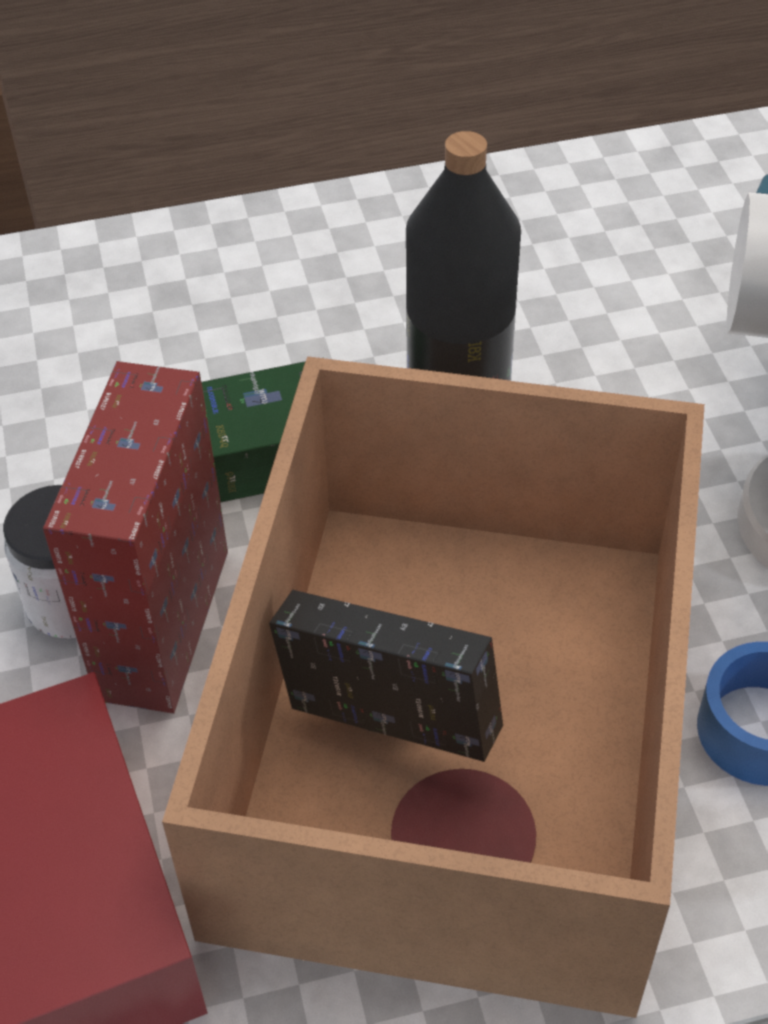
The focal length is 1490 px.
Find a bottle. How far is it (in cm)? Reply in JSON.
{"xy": [462, 269], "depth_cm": 110.5}
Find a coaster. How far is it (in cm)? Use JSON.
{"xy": [466, 816], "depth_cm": 106.6}
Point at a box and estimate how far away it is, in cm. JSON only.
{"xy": [140, 534], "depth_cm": 98.3}
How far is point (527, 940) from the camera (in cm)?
91.8
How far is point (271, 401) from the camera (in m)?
1.260
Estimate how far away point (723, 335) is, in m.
1.387
